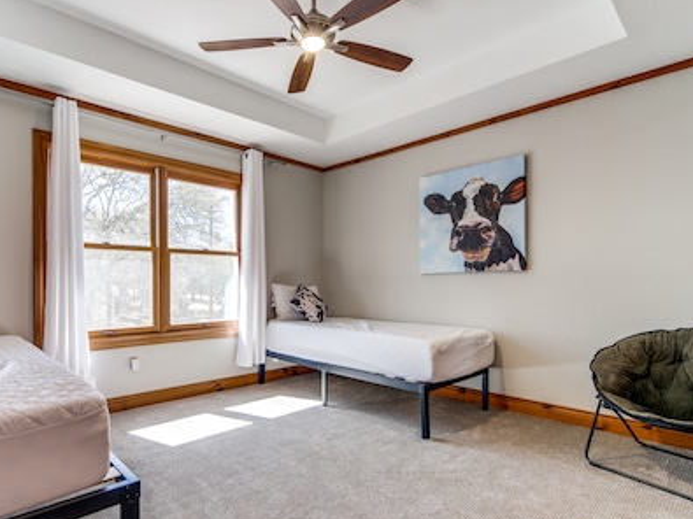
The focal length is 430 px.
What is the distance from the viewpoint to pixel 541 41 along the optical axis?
10.3 ft

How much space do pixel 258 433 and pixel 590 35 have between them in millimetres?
3278

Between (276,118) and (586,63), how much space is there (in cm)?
234

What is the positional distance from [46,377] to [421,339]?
2.39 meters

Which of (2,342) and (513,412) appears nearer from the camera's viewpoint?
(2,342)

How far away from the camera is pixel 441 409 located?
12.0 feet

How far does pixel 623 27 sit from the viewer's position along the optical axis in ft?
9.09

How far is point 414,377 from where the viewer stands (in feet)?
10.2

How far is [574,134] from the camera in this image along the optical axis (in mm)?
3557

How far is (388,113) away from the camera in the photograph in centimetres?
396

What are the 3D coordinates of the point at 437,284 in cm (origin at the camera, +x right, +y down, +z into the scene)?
(83, 27, 424)

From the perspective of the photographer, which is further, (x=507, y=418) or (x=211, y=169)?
(x=211, y=169)

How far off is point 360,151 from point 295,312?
1.85 meters

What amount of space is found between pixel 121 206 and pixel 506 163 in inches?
128

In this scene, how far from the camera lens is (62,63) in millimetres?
2673

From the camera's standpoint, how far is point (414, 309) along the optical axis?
14.4ft

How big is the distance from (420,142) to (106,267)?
3.13 m

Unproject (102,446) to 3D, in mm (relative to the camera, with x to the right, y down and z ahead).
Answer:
(-810, 619, 1279)

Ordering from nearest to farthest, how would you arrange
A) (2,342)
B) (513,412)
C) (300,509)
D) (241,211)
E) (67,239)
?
(300,509) < (2,342) < (67,239) < (513,412) < (241,211)

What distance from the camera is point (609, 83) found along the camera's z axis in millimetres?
3406

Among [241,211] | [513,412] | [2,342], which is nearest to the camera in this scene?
[2,342]

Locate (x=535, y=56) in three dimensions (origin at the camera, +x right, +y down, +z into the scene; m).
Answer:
(1.20, -1.30, 3.14)
